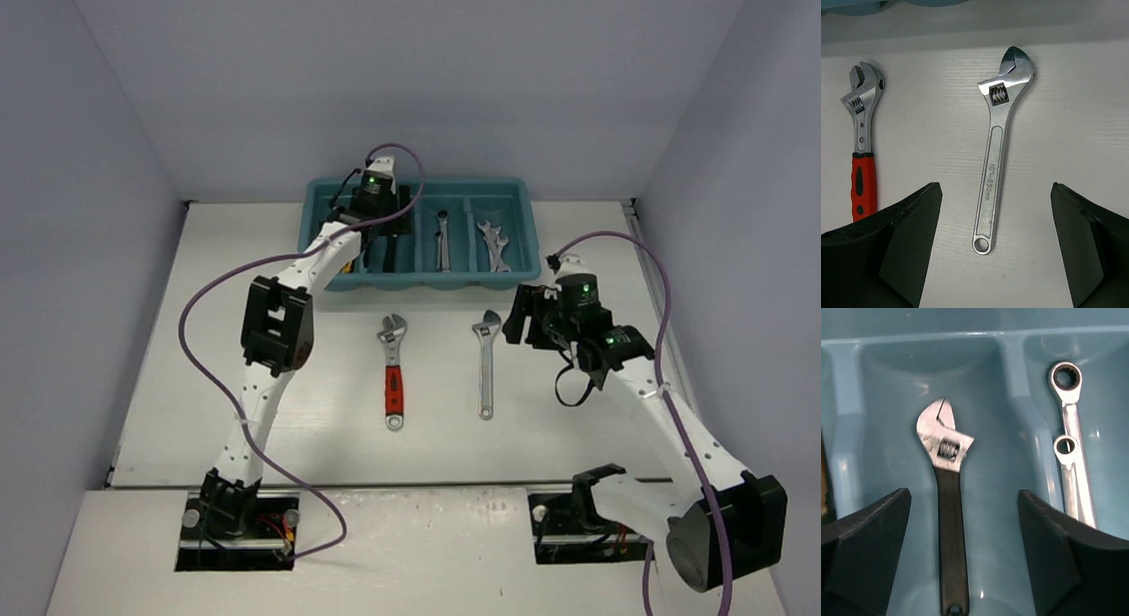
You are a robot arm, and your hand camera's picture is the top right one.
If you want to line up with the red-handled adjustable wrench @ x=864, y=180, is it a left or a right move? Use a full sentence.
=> From the hand's current position, the red-handled adjustable wrench @ x=864, y=180 is to the left.
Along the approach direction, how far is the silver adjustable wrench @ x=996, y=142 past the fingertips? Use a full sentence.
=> The axial distance from the jaws to the silver adjustable wrench @ x=996, y=142 is 12.0 centimeters.
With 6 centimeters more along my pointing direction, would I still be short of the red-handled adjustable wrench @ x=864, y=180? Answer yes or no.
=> Yes
